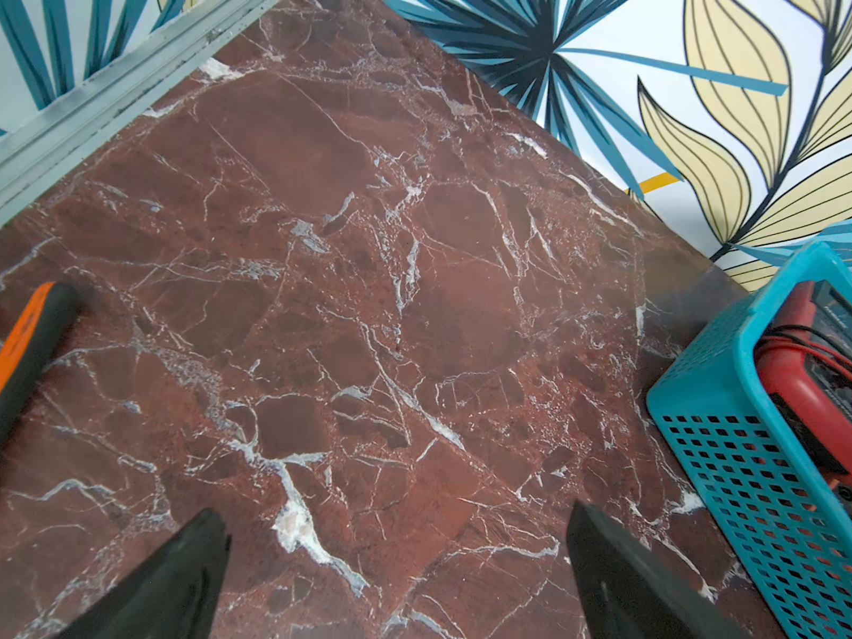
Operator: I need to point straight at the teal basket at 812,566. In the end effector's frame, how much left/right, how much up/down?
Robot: 304 millimeters right, 183 millimeters down
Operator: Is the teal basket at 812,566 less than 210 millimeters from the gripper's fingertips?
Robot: no
